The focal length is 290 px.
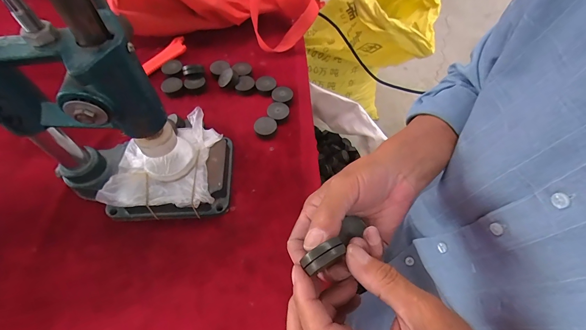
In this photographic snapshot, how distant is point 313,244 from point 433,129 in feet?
0.65

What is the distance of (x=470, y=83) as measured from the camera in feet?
1.18

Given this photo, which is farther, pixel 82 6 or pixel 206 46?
pixel 206 46

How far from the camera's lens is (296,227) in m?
0.27

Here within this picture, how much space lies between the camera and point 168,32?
522mm

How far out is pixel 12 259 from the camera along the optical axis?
33.2cm

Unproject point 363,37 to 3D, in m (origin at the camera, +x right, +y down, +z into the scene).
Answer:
(0.220, -0.397, 0.911)

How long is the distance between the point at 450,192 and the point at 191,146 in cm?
30.0

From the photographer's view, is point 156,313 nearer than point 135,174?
Yes

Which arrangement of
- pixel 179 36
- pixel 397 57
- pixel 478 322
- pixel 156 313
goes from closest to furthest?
pixel 478 322 < pixel 156 313 < pixel 179 36 < pixel 397 57

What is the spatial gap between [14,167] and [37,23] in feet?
0.93

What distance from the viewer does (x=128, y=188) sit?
33.3 cm

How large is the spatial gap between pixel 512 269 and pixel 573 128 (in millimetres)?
125

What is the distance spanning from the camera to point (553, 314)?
20.1 cm

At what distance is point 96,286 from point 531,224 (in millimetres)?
419

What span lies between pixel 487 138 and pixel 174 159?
1.090 ft

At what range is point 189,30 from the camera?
1.737 ft

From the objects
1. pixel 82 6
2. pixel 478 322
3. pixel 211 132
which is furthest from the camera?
pixel 211 132

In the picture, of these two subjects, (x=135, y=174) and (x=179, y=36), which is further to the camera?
(x=179, y=36)

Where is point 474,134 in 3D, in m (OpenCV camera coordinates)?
(0.186, -0.031, 0.299)

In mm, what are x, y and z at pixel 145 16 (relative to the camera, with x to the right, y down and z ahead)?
(-248, -250, 493)

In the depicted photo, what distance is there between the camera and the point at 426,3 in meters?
0.93

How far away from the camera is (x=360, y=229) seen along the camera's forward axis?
255 mm
